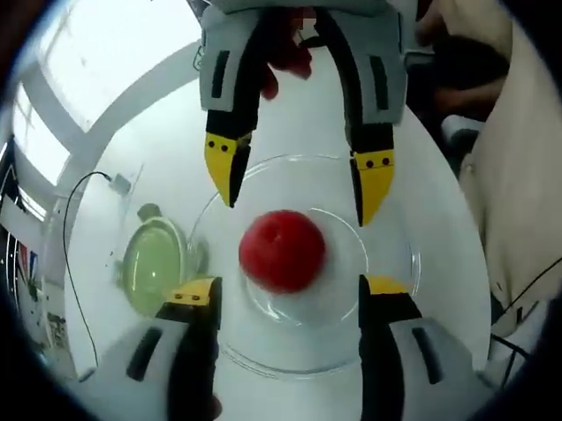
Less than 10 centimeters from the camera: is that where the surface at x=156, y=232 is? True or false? false
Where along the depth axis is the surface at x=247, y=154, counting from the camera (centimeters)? 11.9
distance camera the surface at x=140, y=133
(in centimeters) 47.2
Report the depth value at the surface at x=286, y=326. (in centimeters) 15.1
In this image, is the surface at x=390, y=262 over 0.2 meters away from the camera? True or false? false
